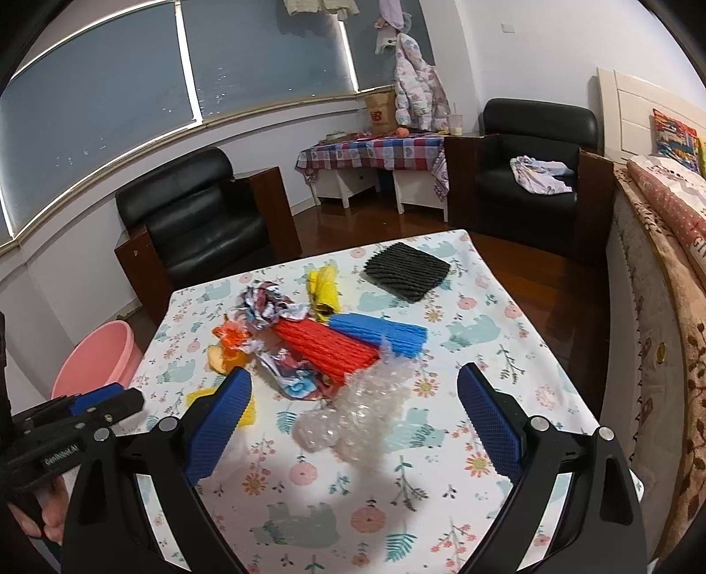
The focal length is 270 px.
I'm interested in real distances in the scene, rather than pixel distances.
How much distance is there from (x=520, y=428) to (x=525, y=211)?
53.32 inches

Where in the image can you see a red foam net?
[331, 349]

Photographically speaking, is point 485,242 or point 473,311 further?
point 485,242

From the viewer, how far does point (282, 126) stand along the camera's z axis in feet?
6.110

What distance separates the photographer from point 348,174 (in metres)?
2.060

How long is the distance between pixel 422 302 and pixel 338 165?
1.861 meters

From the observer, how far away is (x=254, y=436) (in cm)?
20.4

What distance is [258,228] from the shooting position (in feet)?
4.174

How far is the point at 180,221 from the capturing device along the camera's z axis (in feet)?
4.324

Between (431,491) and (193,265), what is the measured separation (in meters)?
1.247

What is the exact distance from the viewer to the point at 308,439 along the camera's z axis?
0.172 metres

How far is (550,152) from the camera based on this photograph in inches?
44.82

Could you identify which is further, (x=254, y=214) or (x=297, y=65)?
(x=297, y=65)

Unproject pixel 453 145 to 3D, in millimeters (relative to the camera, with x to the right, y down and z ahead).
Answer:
(519, -760, 1212)

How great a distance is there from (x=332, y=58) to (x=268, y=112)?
96.6cm

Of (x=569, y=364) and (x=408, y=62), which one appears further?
(x=408, y=62)

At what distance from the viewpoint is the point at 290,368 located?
0.237 meters

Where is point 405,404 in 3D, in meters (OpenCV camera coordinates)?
(0.043, 0.094, 0.211)
